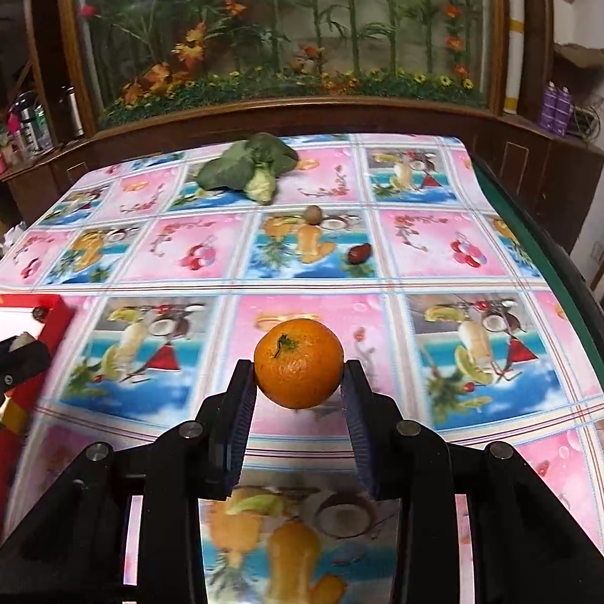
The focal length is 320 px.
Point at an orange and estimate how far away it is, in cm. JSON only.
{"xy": [299, 364], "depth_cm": 10.8}
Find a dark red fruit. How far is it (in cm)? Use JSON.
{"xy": [359, 253], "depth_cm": 30.3}
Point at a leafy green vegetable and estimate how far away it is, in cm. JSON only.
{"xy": [249, 165], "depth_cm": 39.0}
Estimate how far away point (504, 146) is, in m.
1.026
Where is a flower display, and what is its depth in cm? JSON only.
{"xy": [276, 32], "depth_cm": 95.6}
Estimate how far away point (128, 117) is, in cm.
113.8
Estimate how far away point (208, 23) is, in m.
0.888
